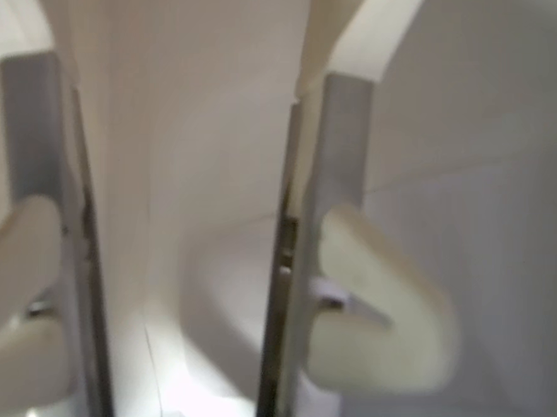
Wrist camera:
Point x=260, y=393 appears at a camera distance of 83 millimetres.
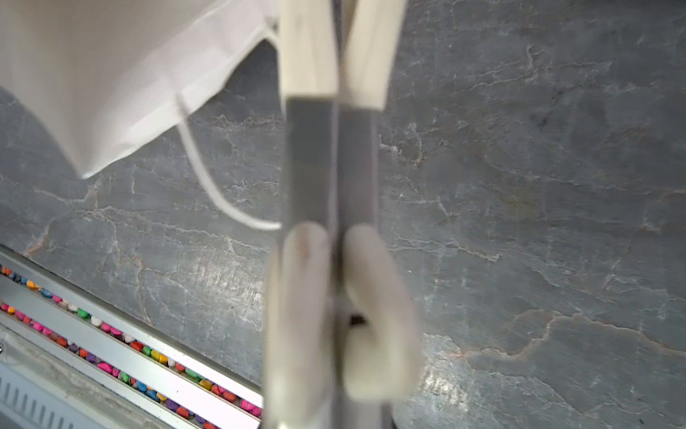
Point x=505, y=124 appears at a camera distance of 267 millimetres.
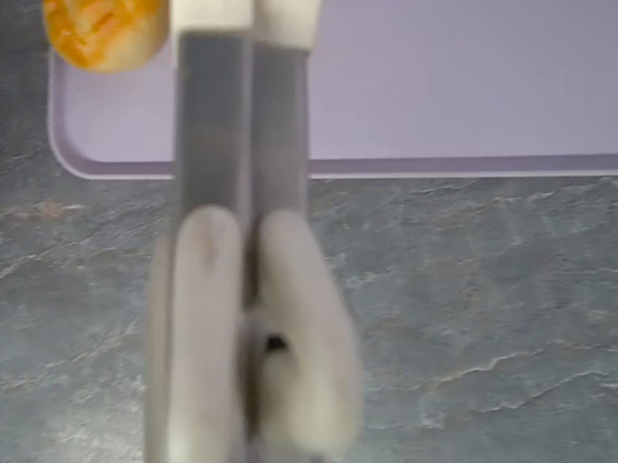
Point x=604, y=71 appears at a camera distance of 312 millimetres.
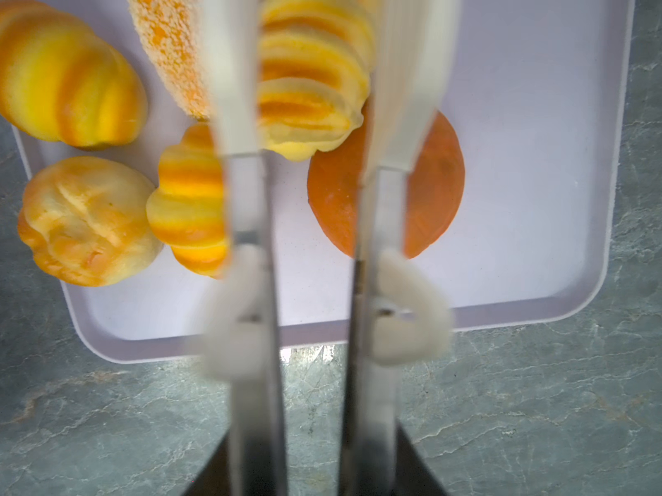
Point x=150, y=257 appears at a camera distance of 182 millimetres.
